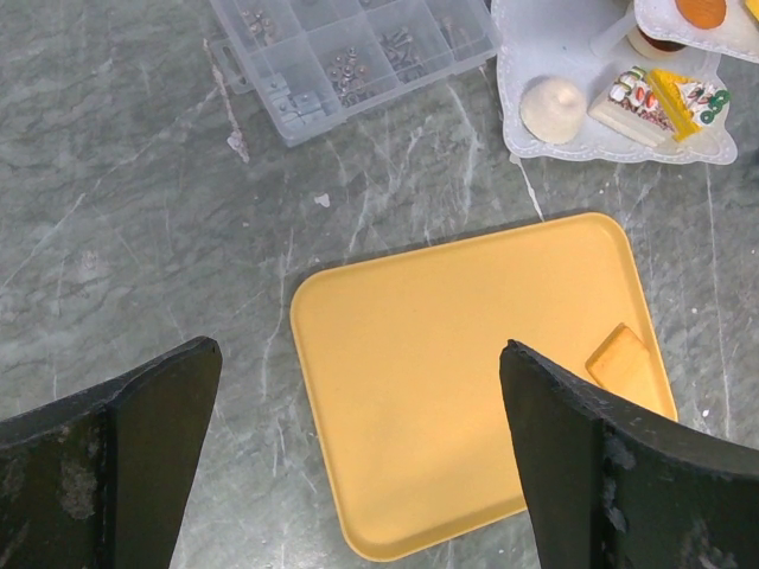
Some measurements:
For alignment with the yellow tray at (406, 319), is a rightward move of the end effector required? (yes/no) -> Yes.
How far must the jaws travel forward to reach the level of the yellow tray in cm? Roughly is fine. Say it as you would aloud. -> Sixteen centimetres.
